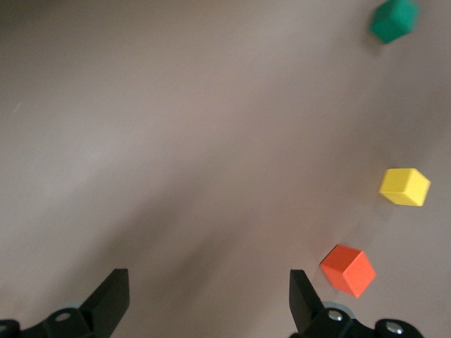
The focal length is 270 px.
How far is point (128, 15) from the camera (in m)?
0.330
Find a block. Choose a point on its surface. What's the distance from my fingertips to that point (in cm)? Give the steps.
Where the fingertips would meet: at (210, 275), depth ≈ 16.4 cm
Block: at (404, 186), depth ≈ 44.9 cm
Forward = object depth − fingertip depth = 44.9 − 16.4 = 28.5 cm
Right of the fingertips ≈ 30.4 cm
Down from the fingertips ≈ -3.9 cm
Distance = √(forward² + right² + down²) = √(28.5² + 30.4² + (-3.9)²) = 41.9 cm
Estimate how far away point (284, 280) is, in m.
0.404
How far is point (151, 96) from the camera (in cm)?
33.8
